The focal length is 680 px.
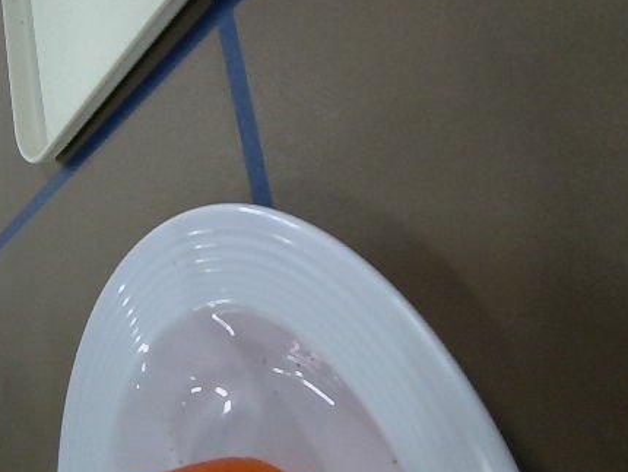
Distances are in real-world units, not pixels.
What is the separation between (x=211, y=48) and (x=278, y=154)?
0.063 m

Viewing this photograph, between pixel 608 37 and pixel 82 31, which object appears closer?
pixel 608 37

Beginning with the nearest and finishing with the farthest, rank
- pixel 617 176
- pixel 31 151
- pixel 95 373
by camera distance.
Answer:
pixel 617 176 < pixel 95 373 < pixel 31 151

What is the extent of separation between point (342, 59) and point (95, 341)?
5.59 inches

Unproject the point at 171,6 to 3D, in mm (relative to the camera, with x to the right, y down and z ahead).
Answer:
(-57, -93, 268)

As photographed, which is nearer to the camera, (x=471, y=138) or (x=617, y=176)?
(x=617, y=176)

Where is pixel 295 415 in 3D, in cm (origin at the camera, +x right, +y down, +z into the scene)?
(-0.5, 5.2, 19.8)

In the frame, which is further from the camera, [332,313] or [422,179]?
[422,179]

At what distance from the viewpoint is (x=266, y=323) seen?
192mm

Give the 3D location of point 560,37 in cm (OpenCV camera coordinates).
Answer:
(5.7, -4.6, 16.0)

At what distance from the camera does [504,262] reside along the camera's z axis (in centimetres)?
16.9

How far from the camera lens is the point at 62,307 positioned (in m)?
0.370

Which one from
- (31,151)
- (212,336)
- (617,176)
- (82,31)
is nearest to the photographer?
(617,176)

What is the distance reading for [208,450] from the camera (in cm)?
23.0

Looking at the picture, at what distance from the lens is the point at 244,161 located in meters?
0.248

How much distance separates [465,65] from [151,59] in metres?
0.171

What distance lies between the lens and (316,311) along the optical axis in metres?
0.170

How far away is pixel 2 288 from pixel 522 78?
1.273 ft

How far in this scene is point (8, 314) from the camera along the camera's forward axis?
43.6cm

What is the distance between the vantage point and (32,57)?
40.2 centimetres

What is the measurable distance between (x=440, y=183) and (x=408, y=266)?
0.99 inches

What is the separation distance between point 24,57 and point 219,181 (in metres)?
0.220

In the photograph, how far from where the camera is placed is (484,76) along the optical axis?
0.174m
